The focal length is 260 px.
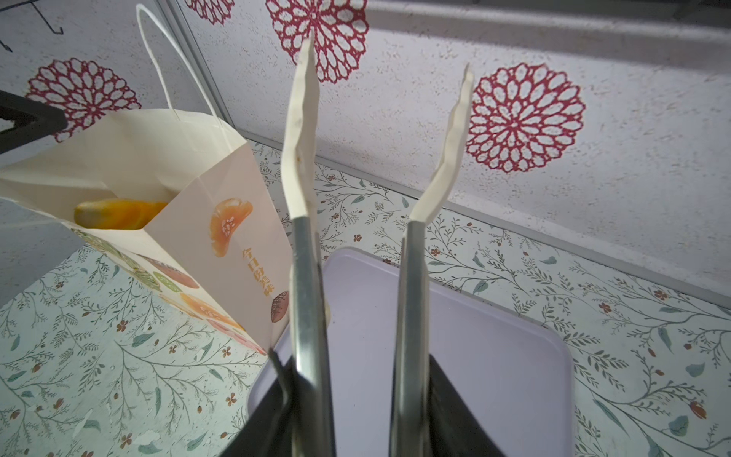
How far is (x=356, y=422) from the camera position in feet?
1.061

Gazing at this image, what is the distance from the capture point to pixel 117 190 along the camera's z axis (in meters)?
0.296

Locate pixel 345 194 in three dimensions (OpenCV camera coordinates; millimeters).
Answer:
(-40, -59, 568)

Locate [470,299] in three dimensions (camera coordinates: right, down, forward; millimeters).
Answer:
(167, 112, 399)

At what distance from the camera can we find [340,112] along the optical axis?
555 millimetres

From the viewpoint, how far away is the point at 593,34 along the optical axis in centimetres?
29.5

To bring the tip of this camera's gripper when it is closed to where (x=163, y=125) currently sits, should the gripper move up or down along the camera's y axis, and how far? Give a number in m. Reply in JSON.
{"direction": "up", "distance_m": 0.151}

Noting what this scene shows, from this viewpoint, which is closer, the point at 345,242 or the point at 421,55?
the point at 421,55

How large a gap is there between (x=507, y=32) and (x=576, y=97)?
12.5 centimetres

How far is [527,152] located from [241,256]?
1.491 feet

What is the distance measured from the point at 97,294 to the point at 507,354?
688 millimetres

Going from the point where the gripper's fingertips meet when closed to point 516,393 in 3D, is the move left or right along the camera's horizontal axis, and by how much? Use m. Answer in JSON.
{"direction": "right", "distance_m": 0.200}

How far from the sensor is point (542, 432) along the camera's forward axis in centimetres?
30.8

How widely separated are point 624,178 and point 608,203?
4.7cm

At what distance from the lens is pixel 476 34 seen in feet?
1.146

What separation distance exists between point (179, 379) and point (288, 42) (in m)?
0.571

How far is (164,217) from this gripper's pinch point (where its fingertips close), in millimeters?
182

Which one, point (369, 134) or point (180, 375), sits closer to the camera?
point (180, 375)

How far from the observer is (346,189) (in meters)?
0.576

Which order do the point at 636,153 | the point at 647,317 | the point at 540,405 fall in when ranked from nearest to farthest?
1. the point at 540,405
2. the point at 636,153
3. the point at 647,317

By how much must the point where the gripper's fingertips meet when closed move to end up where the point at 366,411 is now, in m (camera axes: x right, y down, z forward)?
(0.005, 0.178, 0.235)

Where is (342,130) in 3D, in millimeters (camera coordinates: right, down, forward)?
(-47, -197, 586)

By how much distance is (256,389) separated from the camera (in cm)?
34.9

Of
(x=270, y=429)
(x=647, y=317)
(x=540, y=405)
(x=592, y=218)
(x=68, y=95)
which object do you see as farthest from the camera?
(x=68, y=95)

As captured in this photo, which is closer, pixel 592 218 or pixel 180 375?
pixel 180 375

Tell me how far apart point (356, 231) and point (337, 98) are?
264 mm

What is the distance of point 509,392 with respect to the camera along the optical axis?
33.3cm
